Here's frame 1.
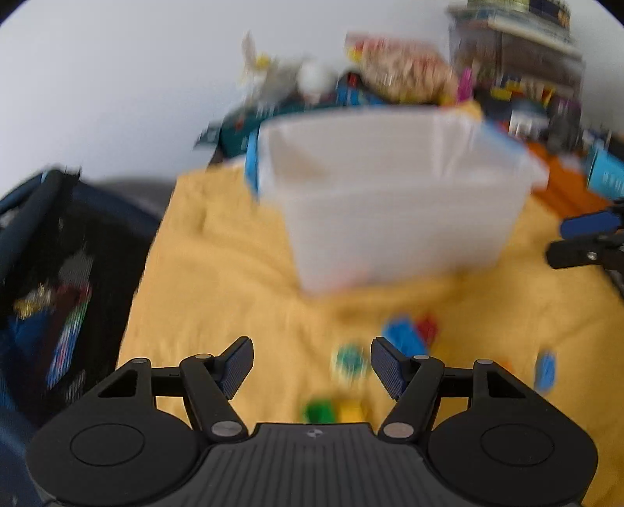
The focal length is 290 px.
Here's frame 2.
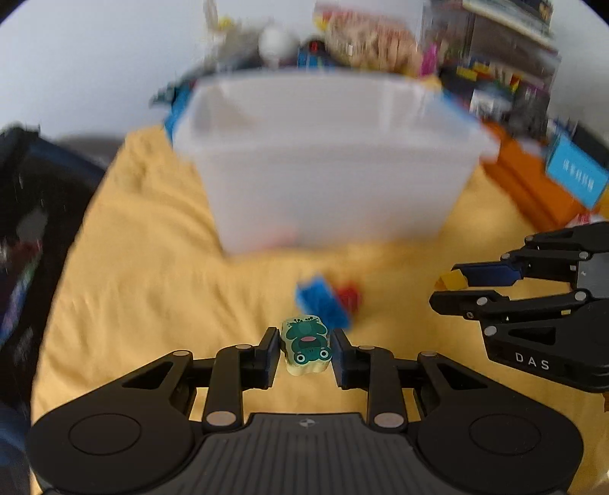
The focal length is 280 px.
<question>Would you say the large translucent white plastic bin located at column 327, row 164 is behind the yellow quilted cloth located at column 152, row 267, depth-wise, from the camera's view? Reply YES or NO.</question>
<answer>NO</answer>
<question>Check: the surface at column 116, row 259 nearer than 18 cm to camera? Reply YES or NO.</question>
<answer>NO</answer>
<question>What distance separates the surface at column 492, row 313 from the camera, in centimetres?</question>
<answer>12.9 cm</answer>
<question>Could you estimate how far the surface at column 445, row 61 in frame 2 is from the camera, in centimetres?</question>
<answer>43.8 cm</answer>
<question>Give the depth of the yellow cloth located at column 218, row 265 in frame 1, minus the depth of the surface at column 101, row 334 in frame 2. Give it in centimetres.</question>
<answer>12.8 cm</answer>
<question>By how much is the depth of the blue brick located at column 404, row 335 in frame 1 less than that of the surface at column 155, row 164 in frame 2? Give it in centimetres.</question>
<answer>12.0 cm</answer>
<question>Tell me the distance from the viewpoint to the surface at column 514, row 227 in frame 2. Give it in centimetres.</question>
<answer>30.9 cm</answer>
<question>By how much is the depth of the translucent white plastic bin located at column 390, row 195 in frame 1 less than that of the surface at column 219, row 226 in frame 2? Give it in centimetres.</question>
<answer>3.1 cm</answer>
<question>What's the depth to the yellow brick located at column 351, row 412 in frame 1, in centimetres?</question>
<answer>18.6 cm</answer>
